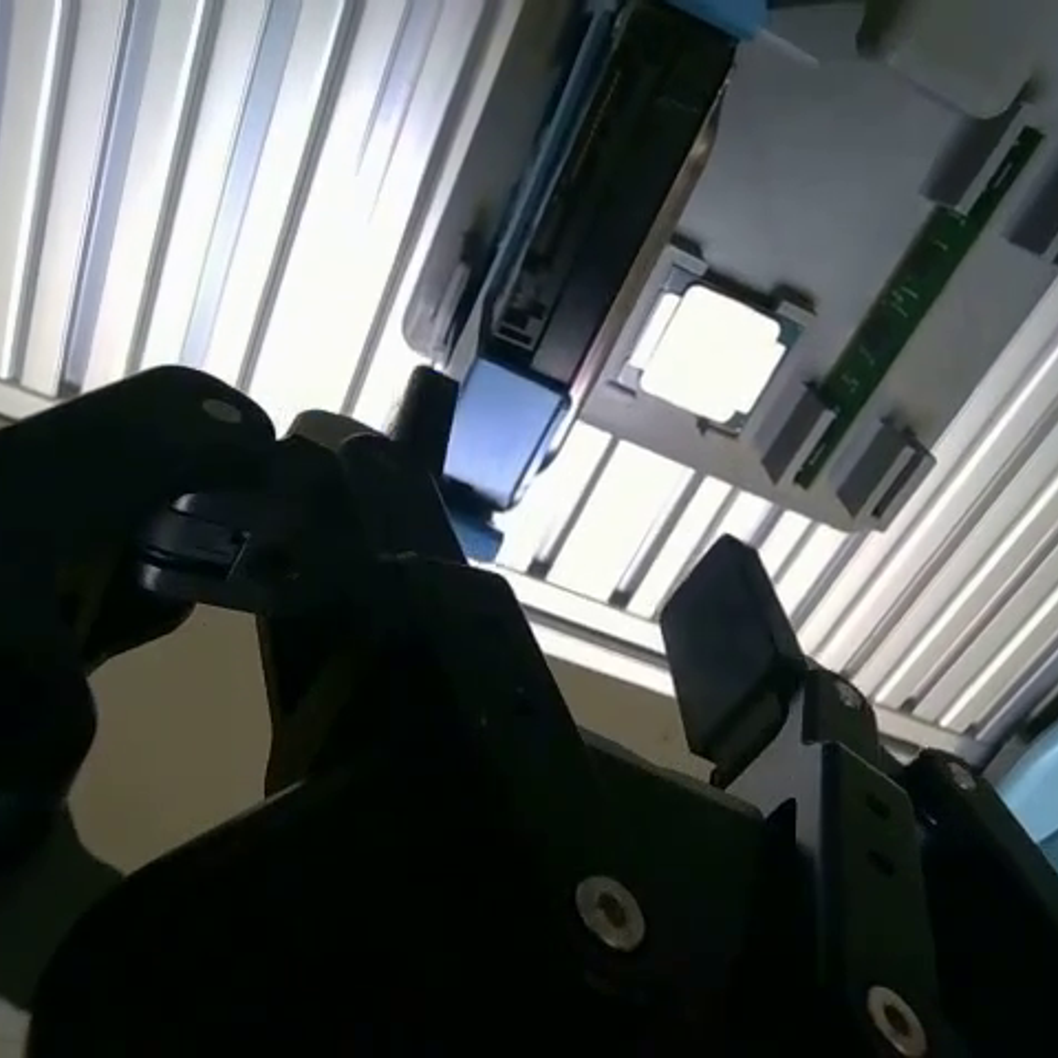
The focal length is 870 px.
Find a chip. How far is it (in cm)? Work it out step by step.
Position in the image: (715, 351)
Edges: (648, 324), (766, 383)
Span in pixels = sqrt((766 - 648)^2 + (383 - 324)^2) = 132 px
Actual span: about 4.8 cm
Depth = focal length * actual span / span in pixels = 870 * 4.8 / 132 = 31.6 cm
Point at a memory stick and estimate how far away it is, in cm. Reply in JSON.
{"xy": [924, 278], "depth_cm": 28.6}
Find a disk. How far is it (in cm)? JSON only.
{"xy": [594, 199], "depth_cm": 15.4}
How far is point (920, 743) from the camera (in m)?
0.425
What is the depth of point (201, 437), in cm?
9.6
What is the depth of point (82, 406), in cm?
9.1
